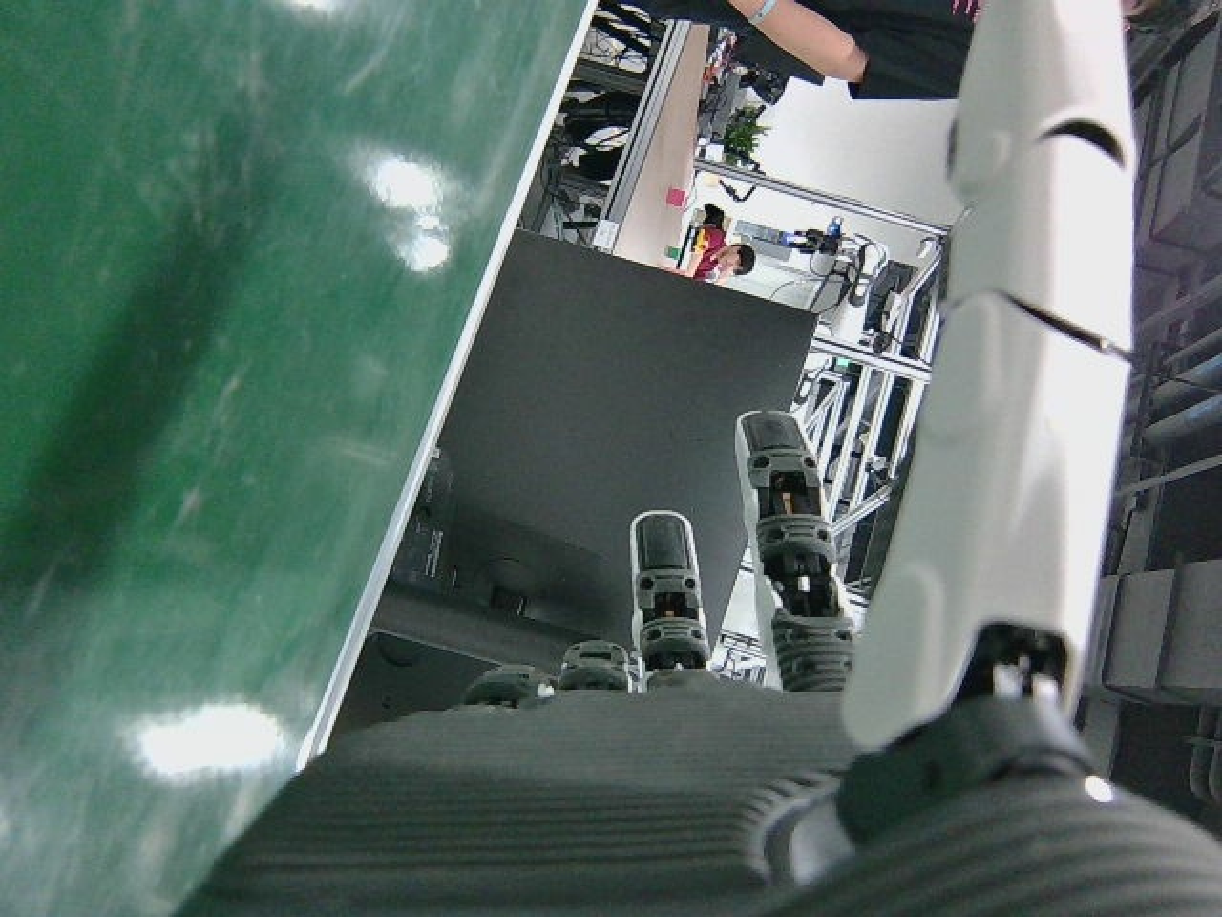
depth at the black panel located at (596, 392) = 631 millimeters.
